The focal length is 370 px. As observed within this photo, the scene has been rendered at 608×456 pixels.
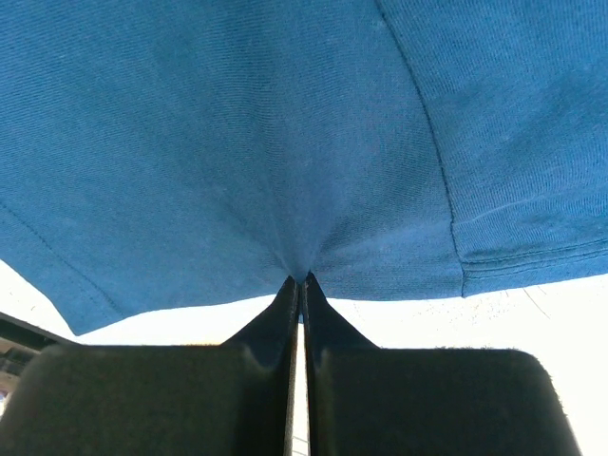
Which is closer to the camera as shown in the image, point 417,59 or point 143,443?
point 143,443

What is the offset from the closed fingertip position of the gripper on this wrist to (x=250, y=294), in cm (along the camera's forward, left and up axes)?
(2.0, 2.3, -0.9)

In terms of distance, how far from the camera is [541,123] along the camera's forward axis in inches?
4.24

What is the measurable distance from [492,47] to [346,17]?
3.8cm

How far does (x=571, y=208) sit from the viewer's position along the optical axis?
12.8cm

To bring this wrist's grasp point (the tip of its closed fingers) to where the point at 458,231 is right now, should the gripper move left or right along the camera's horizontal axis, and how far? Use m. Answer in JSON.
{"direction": "right", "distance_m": 0.058}

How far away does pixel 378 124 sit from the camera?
110mm

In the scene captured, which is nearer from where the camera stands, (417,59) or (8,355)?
(417,59)

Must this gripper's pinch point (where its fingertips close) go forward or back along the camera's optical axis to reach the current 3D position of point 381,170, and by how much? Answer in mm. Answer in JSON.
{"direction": "back", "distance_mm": 29}

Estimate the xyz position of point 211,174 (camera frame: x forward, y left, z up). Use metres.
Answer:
(0.123, 0.031, 0.019)

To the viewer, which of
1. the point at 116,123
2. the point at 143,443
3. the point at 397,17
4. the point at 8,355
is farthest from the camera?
the point at 8,355

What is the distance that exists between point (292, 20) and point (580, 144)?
9.1 centimetres

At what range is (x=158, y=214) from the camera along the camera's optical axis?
0.448ft

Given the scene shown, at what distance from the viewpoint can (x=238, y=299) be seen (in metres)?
0.172

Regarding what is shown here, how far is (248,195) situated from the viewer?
127 millimetres

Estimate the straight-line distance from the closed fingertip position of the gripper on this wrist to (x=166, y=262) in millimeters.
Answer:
57

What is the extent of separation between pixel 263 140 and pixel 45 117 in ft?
0.217

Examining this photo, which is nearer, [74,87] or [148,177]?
[74,87]

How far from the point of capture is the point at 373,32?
91 mm

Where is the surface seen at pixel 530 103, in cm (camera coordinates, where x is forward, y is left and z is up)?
(10.4, -6.4, 3.6)

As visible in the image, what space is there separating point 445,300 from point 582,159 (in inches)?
3.23

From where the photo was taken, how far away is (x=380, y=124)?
0.110m

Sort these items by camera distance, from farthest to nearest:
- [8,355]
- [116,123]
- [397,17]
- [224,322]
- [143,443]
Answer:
[8,355] > [224,322] > [116,123] > [397,17] > [143,443]

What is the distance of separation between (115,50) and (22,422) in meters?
0.095

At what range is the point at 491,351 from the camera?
0.110 feet

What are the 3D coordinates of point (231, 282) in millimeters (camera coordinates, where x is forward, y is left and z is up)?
(162, 32, -22)
